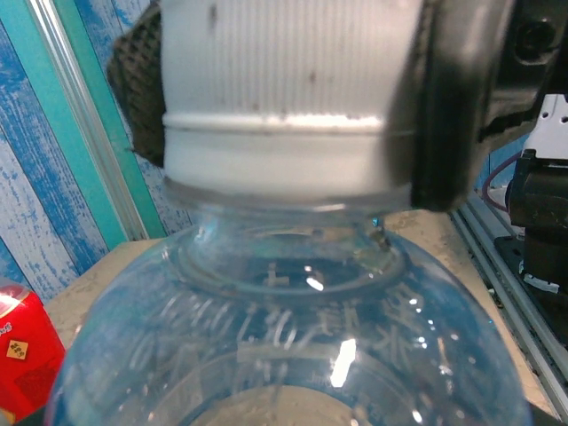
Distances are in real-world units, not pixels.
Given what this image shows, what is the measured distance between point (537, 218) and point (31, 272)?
0.77 metres

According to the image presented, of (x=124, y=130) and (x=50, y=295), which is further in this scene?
(x=124, y=130)

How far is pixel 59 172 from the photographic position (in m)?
0.70

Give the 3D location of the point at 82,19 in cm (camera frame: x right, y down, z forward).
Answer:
(-41.1, -39.1, 69.2)

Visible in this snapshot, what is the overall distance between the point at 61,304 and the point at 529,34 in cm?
71.9

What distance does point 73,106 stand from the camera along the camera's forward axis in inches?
29.21

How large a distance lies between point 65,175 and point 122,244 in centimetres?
19.3

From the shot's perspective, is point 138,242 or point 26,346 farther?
point 138,242

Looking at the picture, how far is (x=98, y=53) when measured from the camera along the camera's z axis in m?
0.71

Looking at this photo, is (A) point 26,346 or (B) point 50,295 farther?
(B) point 50,295

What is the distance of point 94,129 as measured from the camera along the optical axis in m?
0.77

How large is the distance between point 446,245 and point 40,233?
713 millimetres

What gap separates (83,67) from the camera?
72.7cm

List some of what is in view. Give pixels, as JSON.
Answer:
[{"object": "short clear bottle", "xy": [285, 356]}]

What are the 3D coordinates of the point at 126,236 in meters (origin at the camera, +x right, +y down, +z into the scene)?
(-0.394, 0.057, 0.855)

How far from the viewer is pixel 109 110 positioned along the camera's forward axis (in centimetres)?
76.0

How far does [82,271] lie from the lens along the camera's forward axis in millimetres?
721

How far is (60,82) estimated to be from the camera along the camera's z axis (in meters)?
0.72
